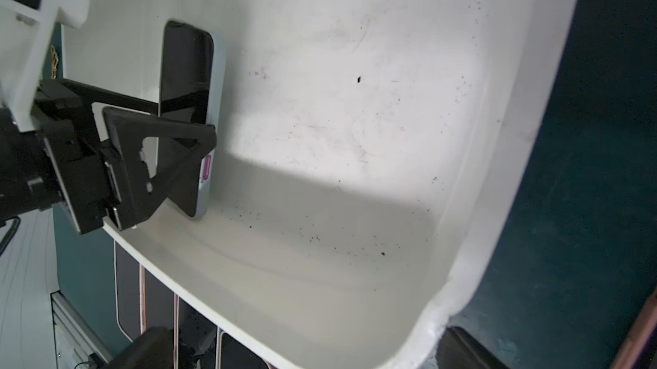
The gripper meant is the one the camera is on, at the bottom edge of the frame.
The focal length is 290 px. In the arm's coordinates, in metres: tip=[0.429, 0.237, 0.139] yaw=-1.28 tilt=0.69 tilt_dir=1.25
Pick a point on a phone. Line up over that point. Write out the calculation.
Phone: pixel (189, 66)
Going straight down, the gripper lands at: (399, 251)
Gap right in the image ≈ -0.154 m
Gap up in the image ≈ 0.125 m
Image right, in the arm's axes = (cos(yaw), sin(yaw)) = (cos(-1.28), sin(-1.28)) = (0.287, -0.958)
Image up, in the arm's axes = (-sin(yaw), cos(yaw)) = (0.958, 0.287)
Move = gap right * image right + gap up * image up = -0.154 * (0.287, -0.958) + 0.125 * (0.958, 0.287) = (0.076, 0.183) m
New position = tip + move = (0.429, 0.237) + (0.076, 0.183) = (0.505, 0.420) m
Length of the move = sqrt(0.076^2 + 0.183^2) = 0.198 m
Lined up already (within 0.02 m)? 0.198 >= 0.02, so no
